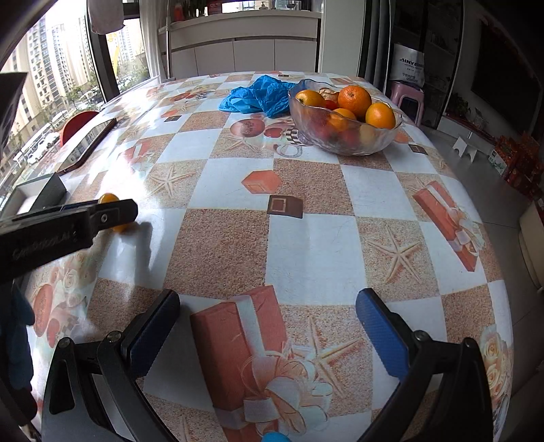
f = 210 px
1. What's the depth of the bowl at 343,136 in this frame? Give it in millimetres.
164mm
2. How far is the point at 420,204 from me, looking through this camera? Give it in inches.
6.0in
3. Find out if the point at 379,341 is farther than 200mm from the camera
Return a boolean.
false
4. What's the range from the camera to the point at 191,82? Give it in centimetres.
41.6cm
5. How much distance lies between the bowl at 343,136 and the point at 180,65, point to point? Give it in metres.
1.622m
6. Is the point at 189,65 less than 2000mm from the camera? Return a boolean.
true
